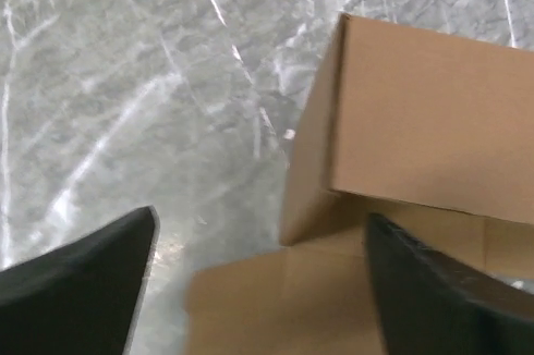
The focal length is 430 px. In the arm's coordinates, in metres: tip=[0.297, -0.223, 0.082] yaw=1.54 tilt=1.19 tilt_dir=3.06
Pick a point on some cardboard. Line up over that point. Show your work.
Cardboard: at (481, 145)
Going straight down, the gripper lands at: (248, 246)
Error right in the image ≈ 0.064 m
Error up in the image ≈ 0.018 m
Image right, in the arm's axes = (cos(yaw), sin(yaw)) = (cos(1.54), sin(1.54)) = (0.031, 1.000)
Image up, in the arm's axes = (-sin(yaw), cos(yaw)) = (-1.000, 0.031)
Move = error right × image right + error up × image up = 0.064 × (0.031, 1.000) + 0.018 × (-1.000, 0.031) = (-0.016, 0.065) m
New position = tip + move = (0.297, -0.223) + (-0.016, 0.065) = (0.281, -0.158) m
Distance to move = √((-0.016)² + 0.065²) = 0.067 m
Lined up to begin with (within 0.02 m)? 0.067 ≥ 0.02, so no
